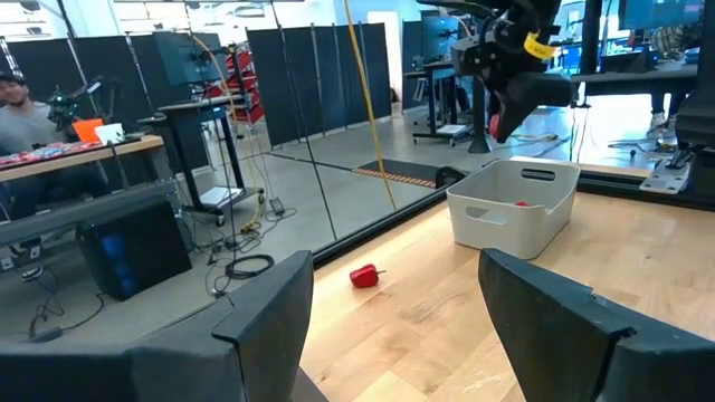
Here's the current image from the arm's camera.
Pointing the fingers straight at the small red pepper located at <365, 275> calls for a shift of 0.4 cm left and 19.5 cm down.
The small red pepper located at <365, 275> lies ahead of the gripper tips, along the gripper axis, by 32.1 cm.
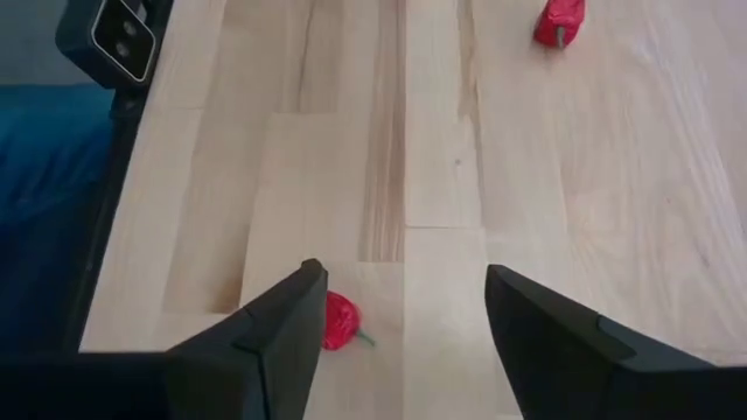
Pointing the fingers straight at the red pepper located at <562, 18> calls for a shift of 10.6 cm right and 8.7 cm up.
The red pepper located at <562, 18> lies ahead of the gripper tips, along the gripper axis, by 16.9 cm.
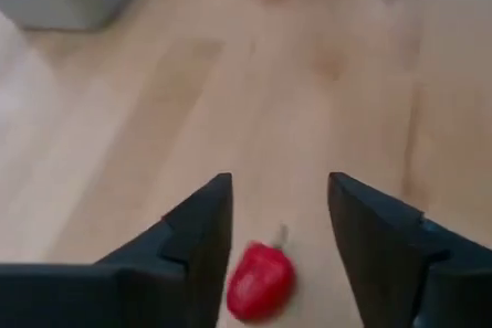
Pointing the fingers straight at the red pepper located at <262, 282> calls for a shift of 0.3 cm left and 6.1 cm down.
The red pepper located at <262, 282> lies ahead of the gripper tips, along the gripper axis, by 3.0 cm.
